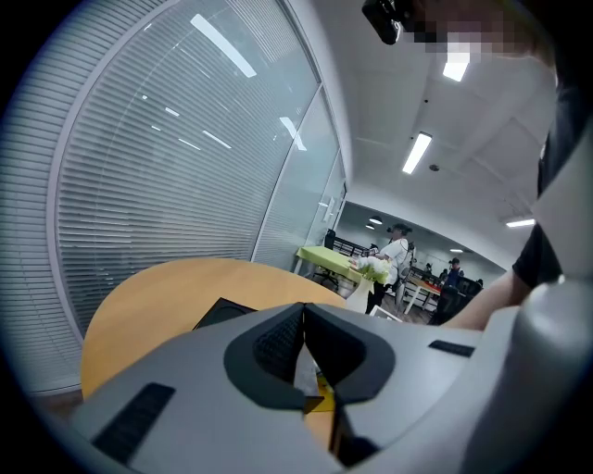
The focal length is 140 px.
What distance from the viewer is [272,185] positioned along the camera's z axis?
0.988 m

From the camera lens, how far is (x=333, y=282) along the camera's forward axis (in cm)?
297.7

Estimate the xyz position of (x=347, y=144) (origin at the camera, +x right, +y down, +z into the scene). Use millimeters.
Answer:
(913, -1700, 2243)

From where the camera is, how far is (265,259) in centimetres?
125.6

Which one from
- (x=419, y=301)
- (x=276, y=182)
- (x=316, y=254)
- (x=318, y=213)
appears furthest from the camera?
(x=419, y=301)

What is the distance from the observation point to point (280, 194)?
3.618 feet

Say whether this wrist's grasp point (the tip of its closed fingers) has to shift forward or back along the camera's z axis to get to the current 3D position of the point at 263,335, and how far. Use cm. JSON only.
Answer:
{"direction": "back", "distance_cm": 4.3}

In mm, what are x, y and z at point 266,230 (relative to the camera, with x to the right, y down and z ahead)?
(-261, -44, 1117)

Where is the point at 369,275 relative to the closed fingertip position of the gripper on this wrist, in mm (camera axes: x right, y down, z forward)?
(278, 105, 411)

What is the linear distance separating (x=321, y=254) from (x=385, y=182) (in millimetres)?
3200

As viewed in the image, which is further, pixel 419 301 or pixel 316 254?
pixel 419 301

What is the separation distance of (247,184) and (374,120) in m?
3.130

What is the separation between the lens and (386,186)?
11.393 ft

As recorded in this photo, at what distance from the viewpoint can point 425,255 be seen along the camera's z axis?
3938mm

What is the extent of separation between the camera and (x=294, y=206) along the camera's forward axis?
1.379 metres

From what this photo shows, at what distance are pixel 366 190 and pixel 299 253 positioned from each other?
10.100 feet

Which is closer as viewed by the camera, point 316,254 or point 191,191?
point 191,191

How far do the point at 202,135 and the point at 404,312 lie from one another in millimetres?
4058

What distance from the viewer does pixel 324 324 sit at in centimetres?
8.1

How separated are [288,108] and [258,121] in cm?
31.4

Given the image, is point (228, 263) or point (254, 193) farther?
point (254, 193)

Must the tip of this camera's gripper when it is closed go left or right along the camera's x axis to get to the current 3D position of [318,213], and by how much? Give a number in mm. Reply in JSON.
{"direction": "right", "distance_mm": 293}

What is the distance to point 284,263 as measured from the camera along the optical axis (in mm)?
1663

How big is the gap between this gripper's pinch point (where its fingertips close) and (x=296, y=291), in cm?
62.3

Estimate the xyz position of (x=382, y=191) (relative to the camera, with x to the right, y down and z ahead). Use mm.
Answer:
(2371, -1288, 3526)

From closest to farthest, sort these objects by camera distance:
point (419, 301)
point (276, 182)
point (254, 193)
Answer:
1. point (254, 193)
2. point (276, 182)
3. point (419, 301)

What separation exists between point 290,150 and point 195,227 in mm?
861
